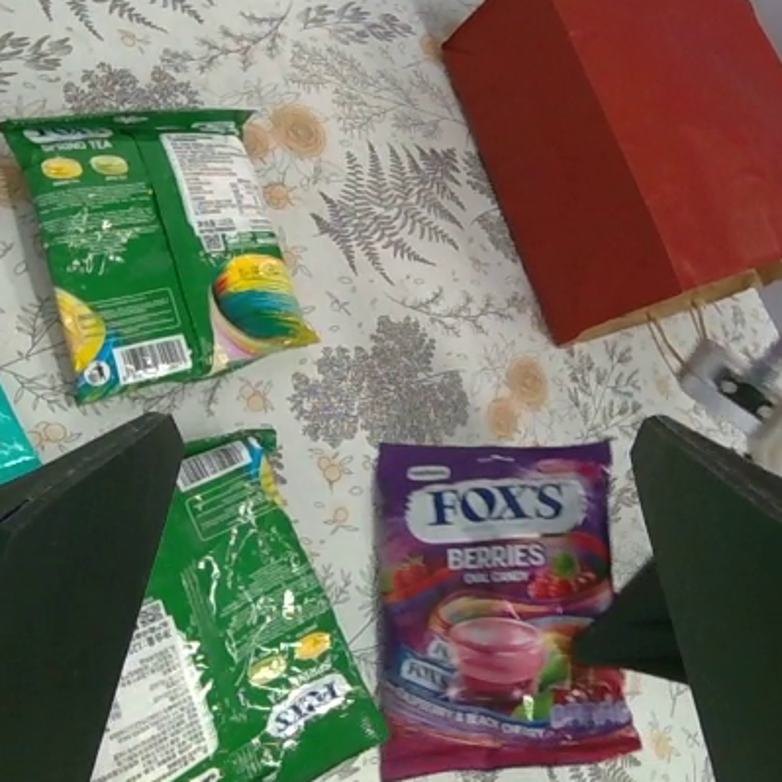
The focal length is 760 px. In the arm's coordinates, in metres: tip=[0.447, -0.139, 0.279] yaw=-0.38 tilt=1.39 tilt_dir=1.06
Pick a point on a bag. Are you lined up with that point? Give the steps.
Bag: at (492, 557)
Spot straight below the gripper: (79, 588)
Offset right in the picture ≈ 0.192 m
Offset up in the picture ≈ 0.026 m
Picture right, in the arm's axes = (cos(yaw), sin(yaw)) = (cos(-0.38), sin(-0.38)) = (0.929, -0.371)
Picture up, in the arm's axes = (-sin(yaw), cos(yaw)) = (0.371, 0.929)
Move = offset right · picture right + offset up · picture up = 0.192 · (0.929, -0.371) + 0.026 · (0.371, 0.929) = (0.188, -0.047) m
Goal = tip + move = (0.447, -0.139) + (0.188, -0.047) = (0.635, -0.186) m
Distance to move = √(0.188² + (-0.047)²) = 0.194 m
Lined up (within 0.02 m)? 0.194 ≥ 0.02, so no
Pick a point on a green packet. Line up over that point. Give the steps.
Green packet: at (242, 692)
Spot straight below the gripper: (79, 588)
Offset right in the picture ≈ 0.071 m
Offset up in the picture ≈ -0.041 m
Picture right, in the arm's axes = (cos(yaw), sin(yaw)) = (cos(-0.38), sin(-0.38)) = (0.929, -0.371)
Picture up, in the arm's axes = (-sin(yaw), cos(yaw)) = (0.371, 0.929)
Move = offset right · picture right + offset up · picture up = 0.071 · (0.929, -0.371) + (-0.041) · (0.371, 0.929) = (0.051, -0.064) m
Goal = tip + move = (0.447, -0.139) + (0.051, -0.064) = (0.498, -0.203) m
Distance to move = √(0.051² + (-0.064)²) = 0.082 m
Lined up before moving (within 0.02 m)? 0.082 ≥ 0.02, so no
